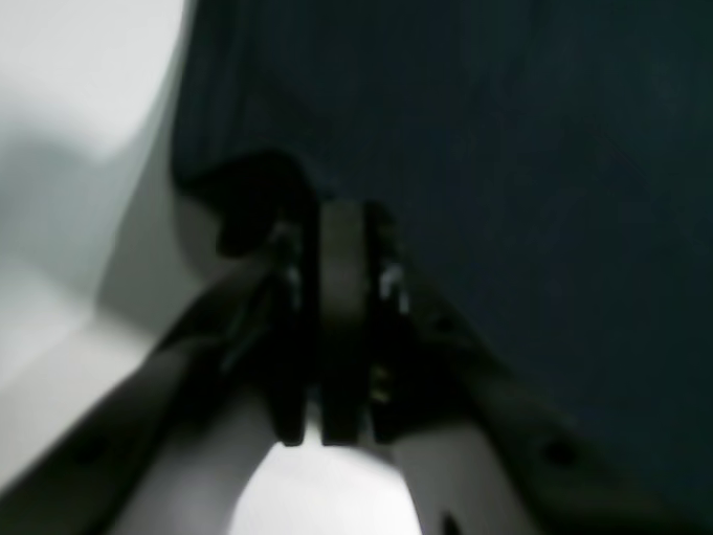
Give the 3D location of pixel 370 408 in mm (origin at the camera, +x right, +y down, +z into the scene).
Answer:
(2, 25, 102)

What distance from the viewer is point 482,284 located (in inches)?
8.15

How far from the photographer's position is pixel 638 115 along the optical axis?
0.798 feet

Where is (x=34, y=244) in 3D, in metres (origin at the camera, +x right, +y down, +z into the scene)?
(-0.094, -0.007, 0.160)

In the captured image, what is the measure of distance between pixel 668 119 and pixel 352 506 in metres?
0.205

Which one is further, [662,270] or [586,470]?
[662,270]

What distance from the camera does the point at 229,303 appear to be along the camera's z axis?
0.088 metres

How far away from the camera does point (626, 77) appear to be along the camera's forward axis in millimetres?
244

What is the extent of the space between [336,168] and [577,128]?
10.6 centimetres

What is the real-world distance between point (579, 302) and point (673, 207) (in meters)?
0.064

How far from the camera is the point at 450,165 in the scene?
20.8cm

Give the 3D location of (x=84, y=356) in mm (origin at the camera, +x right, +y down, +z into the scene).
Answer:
(-78, 26, 161)

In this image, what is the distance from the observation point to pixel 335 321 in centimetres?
9.7

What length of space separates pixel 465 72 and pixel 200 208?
11.3cm

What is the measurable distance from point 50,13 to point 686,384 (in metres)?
0.267

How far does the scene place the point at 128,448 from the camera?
0.203 feet

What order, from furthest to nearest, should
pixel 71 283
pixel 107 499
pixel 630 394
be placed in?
pixel 630 394 → pixel 71 283 → pixel 107 499

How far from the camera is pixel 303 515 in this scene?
0.577 ft

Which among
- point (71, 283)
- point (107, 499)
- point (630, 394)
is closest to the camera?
point (107, 499)

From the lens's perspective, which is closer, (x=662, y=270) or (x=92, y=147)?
(x=92, y=147)

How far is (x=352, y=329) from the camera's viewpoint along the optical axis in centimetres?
9.7

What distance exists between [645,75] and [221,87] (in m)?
0.181

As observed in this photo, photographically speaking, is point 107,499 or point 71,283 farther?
point 71,283
